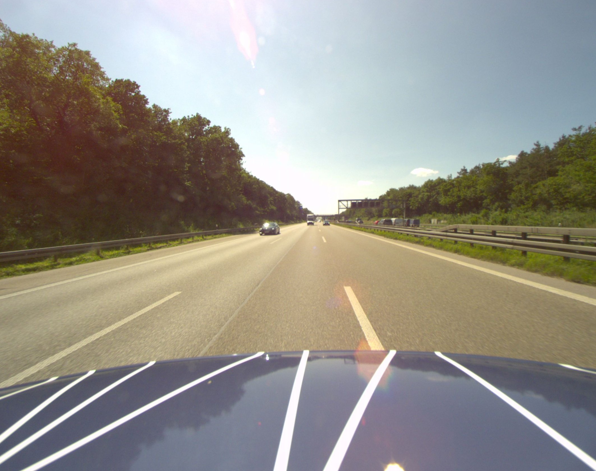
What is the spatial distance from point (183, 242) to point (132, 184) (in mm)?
9842

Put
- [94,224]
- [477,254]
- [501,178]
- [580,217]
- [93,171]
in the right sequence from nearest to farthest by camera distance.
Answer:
1. [477,254]
2. [94,224]
3. [93,171]
4. [580,217]
5. [501,178]

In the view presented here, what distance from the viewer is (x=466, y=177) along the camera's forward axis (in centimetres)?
5599

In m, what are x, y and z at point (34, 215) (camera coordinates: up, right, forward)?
(1.22, -15.38, 15.48)

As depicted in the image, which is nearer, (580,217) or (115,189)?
(115,189)

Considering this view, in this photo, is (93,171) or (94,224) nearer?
(94,224)

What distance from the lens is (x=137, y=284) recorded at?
24.8 ft

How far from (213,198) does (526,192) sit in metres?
49.9

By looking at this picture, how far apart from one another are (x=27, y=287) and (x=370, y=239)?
1717 cm

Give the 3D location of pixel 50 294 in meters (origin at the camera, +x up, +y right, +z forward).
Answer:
(-1.46, -6.24, 6.79)

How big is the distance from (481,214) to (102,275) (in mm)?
57595

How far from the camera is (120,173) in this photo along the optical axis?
77.0ft

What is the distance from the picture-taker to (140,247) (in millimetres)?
18923

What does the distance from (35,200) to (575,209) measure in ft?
176

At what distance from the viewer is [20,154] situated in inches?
688

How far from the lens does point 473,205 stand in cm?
5336

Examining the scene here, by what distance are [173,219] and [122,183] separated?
6121mm

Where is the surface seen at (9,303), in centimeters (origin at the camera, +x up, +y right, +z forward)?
(-151, -645, 606)

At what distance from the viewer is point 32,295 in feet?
22.0

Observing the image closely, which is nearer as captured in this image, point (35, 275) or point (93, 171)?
point (35, 275)

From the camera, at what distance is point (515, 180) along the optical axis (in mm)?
50092

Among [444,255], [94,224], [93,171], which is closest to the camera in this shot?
[444,255]

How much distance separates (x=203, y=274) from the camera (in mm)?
8454
